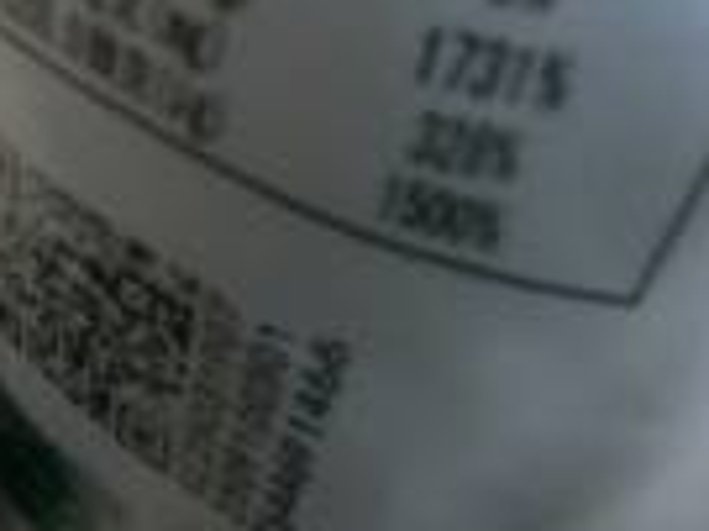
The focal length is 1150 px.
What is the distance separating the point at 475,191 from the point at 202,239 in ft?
0.043

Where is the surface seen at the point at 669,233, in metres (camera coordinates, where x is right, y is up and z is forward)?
(0.012, 0.001, 0.048)

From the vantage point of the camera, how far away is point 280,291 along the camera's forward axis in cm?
5.4

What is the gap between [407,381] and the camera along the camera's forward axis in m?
0.055

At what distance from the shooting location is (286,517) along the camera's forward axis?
0.063 metres

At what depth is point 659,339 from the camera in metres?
0.052

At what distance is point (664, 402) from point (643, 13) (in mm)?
19

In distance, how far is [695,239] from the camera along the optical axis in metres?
0.049

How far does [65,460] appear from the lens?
0.069m

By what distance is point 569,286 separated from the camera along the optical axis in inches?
1.98

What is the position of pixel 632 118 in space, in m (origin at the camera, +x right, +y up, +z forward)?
(0.010, 0.006, 0.045)

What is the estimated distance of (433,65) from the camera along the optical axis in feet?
0.149

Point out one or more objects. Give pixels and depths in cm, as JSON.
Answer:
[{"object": "pouch", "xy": [496, 134], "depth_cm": 4.7}]
